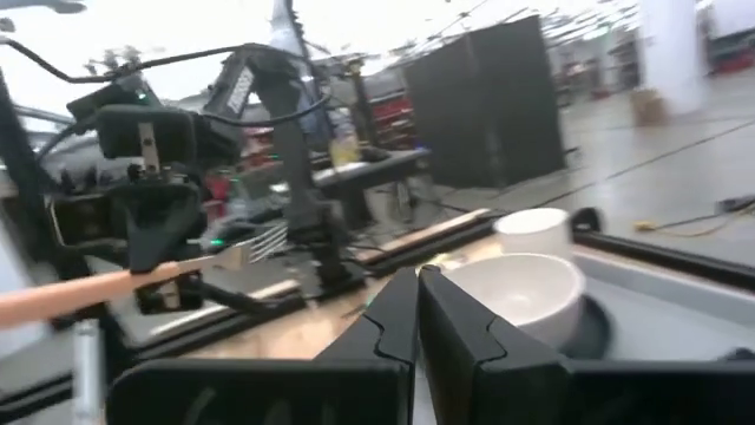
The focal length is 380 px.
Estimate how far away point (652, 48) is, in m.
4.14
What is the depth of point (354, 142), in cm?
148.5
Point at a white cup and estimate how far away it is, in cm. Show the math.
Pixel: (533, 230)
Opposite edges: (493, 226), (569, 235)
Size in the image = sqrt((569 - 493)**2 + (235 - 226)**2) = 77 px
Physical size ~ 9.2 cm
Depth = focal length * physical size / size in the image = 380 * 9.2 / 77 = 45.4 cm
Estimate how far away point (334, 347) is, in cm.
6.2
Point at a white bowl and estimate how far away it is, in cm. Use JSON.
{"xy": [527, 285], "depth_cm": 41.5}
